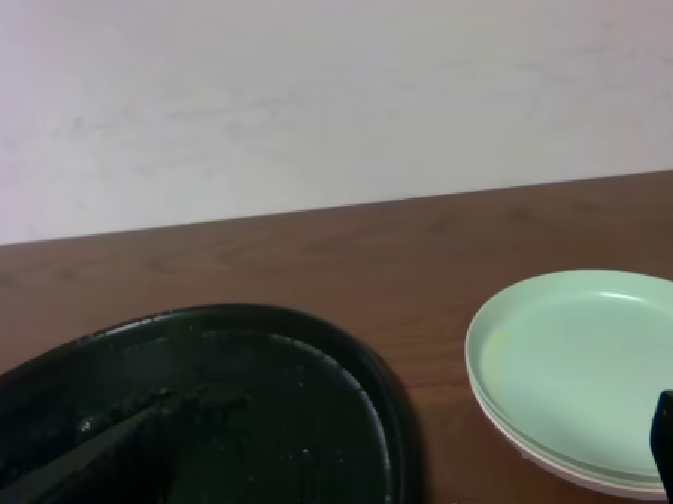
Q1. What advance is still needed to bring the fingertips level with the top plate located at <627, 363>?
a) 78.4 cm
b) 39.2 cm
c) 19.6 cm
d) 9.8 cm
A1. c) 19.6 cm

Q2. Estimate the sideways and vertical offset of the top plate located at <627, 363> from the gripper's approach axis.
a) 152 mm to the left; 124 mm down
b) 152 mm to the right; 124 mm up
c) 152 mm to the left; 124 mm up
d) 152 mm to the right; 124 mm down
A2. d) 152 mm to the right; 124 mm down

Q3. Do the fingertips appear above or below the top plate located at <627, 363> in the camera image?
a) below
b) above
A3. a) below

